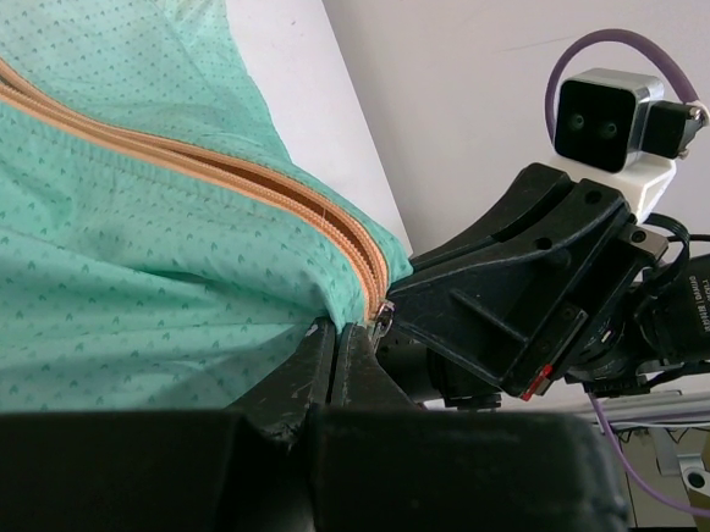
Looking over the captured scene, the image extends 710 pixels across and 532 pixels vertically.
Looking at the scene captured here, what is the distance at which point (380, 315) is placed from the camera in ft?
0.564

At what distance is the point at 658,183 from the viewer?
0.228 meters

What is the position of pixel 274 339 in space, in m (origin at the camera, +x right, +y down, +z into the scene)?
(-0.026, 0.024, 0.152)

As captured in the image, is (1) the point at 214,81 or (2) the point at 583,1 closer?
(1) the point at 214,81

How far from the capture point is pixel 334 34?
74.4 cm

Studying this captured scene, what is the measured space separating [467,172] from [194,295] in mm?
620

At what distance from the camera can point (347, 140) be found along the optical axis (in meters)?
0.628

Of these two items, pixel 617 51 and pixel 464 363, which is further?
pixel 617 51

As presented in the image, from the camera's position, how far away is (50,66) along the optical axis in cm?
25.6

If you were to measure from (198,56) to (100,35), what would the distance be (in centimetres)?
10.9

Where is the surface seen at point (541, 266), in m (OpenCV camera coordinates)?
(0.084, 0.000, 0.214)

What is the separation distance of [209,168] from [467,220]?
60.4cm

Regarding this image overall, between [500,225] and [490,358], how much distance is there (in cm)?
6.1

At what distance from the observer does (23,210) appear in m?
0.191

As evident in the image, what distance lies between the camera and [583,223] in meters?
0.205

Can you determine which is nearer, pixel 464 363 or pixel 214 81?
pixel 464 363

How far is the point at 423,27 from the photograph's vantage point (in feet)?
2.267

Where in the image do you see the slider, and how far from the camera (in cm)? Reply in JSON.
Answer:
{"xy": [383, 316], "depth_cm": 17.3}
